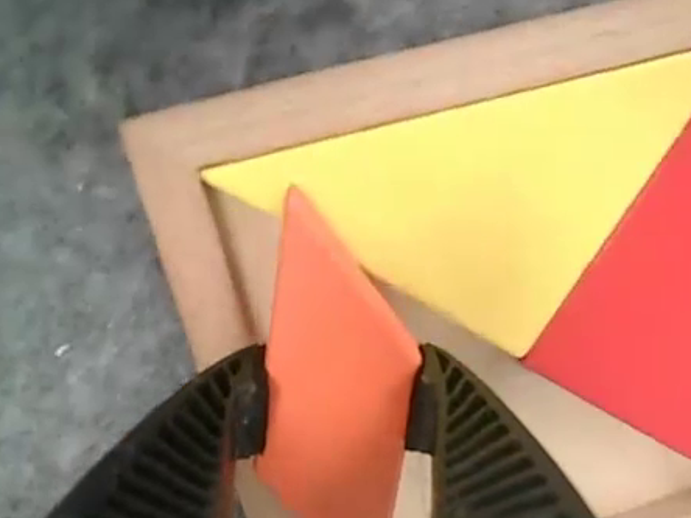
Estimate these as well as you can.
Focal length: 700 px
* **the point at (237, 423) distance from lens (mm):** 110
* **the point at (265, 196) distance from lens (mm):** 119
* **the point at (296, 315) distance from lens (mm):** 116
* **the point at (536, 277) distance from lens (mm):** 136
* **the point at (271, 69) distance from lens (mm):** 121
* **the point at (497, 357) distance from lens (mm):** 145
* **distance from the point at (296, 315) to the point at (35, 125) (mm):** 52
* **the point at (35, 125) distance to camera (mm):** 115
